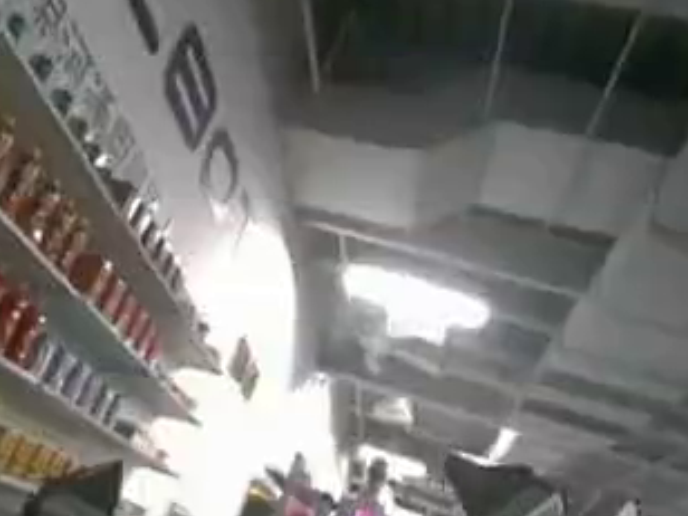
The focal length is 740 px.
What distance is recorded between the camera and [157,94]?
320.9cm

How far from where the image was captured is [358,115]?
4.80 m

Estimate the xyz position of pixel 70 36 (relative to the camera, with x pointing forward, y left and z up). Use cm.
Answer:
(248.7, 94.2, 76.0)

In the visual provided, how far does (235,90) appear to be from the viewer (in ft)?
13.32

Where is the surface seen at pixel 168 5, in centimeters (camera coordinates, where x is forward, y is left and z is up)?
(311.1, 74.6, 106.3)

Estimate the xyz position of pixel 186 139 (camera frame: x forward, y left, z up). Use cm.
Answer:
(364.3, 78.7, 58.5)

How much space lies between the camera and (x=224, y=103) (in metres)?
3.97

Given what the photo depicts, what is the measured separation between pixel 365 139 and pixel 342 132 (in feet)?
0.52

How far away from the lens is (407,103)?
478.3 centimetres

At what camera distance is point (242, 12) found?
12.730 ft

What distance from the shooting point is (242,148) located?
441.2cm

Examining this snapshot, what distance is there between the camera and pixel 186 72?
344.5 centimetres

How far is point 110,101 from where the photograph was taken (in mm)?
2844
